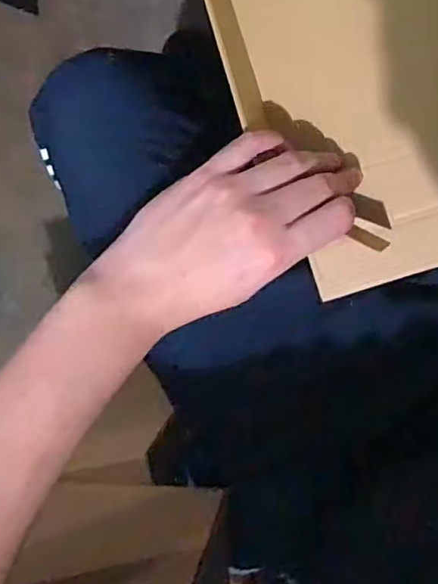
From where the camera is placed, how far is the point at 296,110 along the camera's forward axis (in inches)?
15.82

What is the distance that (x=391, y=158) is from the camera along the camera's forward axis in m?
0.369

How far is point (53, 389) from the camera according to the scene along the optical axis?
0.327 m

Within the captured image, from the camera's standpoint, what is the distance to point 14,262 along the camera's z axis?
3.897 ft

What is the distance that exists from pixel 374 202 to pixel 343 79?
0.315 feet

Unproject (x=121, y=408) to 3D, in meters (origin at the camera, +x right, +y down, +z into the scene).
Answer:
(-0.073, 0.084, 0.517)

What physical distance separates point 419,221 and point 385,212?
2.5cm

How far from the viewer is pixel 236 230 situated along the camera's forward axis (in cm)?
31.4

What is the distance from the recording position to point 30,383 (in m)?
0.321

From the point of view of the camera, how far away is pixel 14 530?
1.095ft

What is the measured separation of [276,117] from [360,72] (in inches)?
2.83

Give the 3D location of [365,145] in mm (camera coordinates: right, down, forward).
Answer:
(106, -106, 374)

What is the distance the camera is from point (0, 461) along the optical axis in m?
0.316

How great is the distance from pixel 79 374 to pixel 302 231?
0.142 meters

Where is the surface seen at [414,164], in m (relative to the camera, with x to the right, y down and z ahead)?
(0.140, -0.090, 0.367)

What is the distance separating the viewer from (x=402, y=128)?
1.201ft
